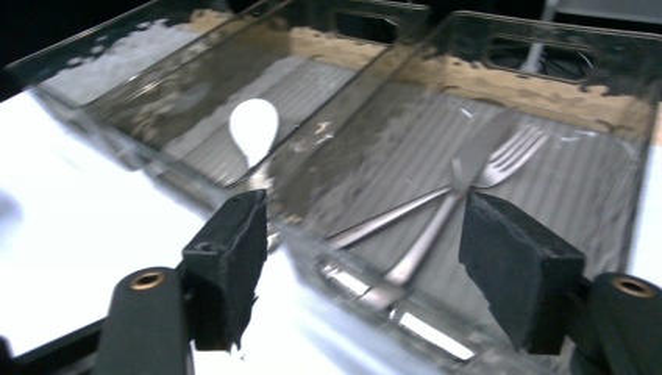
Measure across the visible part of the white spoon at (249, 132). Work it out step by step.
Physical size ≈ 4.5 cm
Opposite edges: (234, 141), (277, 118)
Size in the image = √((277 − 234)² + (141 − 118)²) = 49 px
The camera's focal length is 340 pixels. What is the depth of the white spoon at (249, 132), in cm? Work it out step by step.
Depth = focal length × physical size ÷ size in the image = 340 × 4.5 ÷ 49 = 31.2 cm
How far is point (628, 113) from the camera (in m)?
0.261
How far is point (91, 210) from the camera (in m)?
0.302
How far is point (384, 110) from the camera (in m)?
0.263
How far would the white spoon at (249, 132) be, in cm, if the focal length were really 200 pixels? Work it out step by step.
Depth = focal length × physical size ÷ size in the image = 200 × 4.5 ÷ 49 = 18.4 cm
